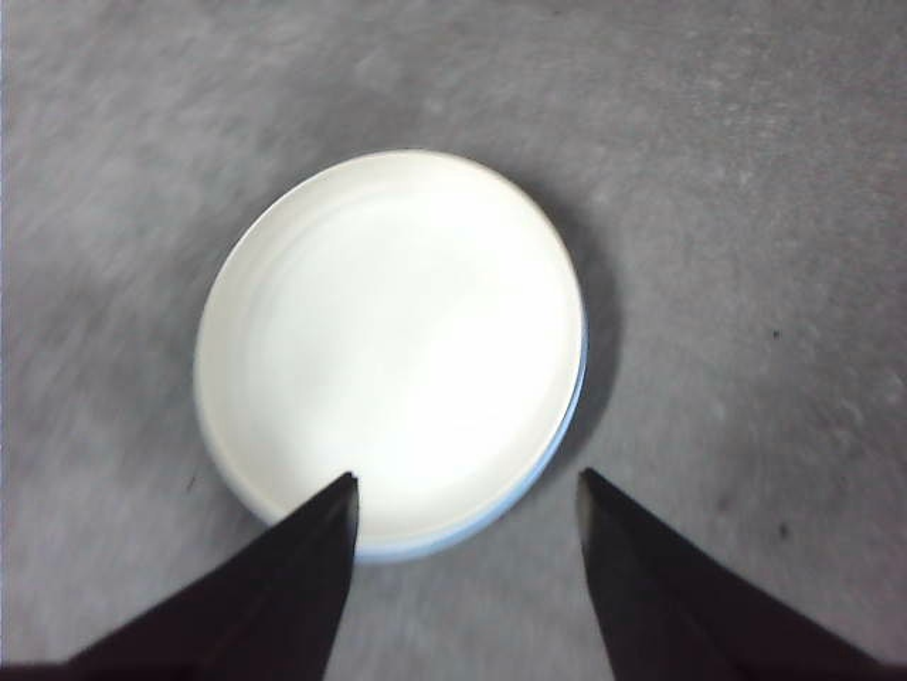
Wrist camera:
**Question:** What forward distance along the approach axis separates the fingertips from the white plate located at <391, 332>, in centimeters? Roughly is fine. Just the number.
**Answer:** 22

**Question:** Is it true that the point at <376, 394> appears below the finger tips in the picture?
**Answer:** no

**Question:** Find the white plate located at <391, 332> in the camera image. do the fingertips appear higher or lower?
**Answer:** lower

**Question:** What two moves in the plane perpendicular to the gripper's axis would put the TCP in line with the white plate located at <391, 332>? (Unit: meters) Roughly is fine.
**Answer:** left: 0.04, down: 0.05

